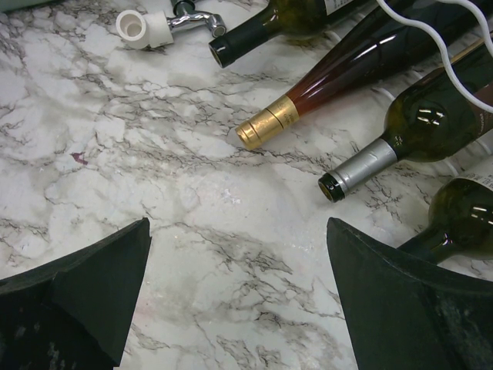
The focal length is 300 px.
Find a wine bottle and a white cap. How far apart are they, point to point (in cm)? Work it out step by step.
Wine bottle: pixel (293, 18), depth ~ 30.8 cm
White cap: pixel (141, 31), depth ~ 34.3 cm
Gap in the image plane ~ 16.9 cm
Depth gap = 34.3 - 30.8 = 3.5 cm
Total distance = sqrt(gap in the image plane**2 + depth gap**2) = sqrt(16.9**2 + 3.5**2) = 17.3 cm
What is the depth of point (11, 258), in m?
0.351
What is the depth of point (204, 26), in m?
0.387
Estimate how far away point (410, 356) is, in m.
0.075
